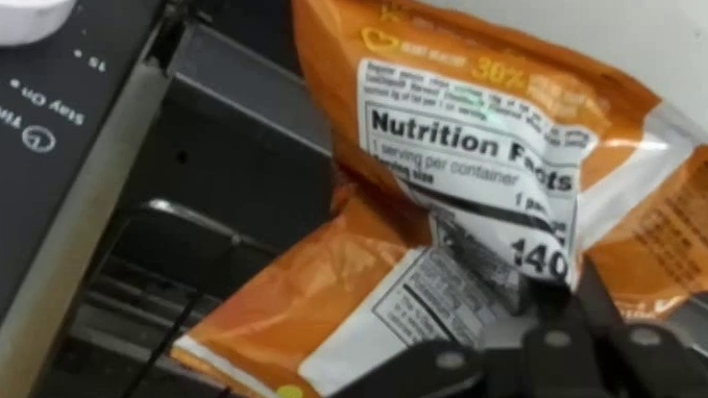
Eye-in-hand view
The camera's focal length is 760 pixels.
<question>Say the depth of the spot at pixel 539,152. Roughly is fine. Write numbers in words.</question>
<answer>Six inches</answer>
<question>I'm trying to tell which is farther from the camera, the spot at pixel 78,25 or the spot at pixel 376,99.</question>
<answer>The spot at pixel 78,25</answer>
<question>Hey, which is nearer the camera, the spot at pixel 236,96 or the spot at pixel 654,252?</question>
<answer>The spot at pixel 654,252</answer>
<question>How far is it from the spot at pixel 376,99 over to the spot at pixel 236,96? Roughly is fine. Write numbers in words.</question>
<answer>Three inches</answer>
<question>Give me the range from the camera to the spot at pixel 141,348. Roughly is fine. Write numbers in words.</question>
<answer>Eleven inches</answer>
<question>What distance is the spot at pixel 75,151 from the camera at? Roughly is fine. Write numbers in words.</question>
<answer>Seven inches</answer>
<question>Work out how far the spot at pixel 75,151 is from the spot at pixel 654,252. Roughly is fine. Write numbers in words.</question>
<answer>Five inches</answer>
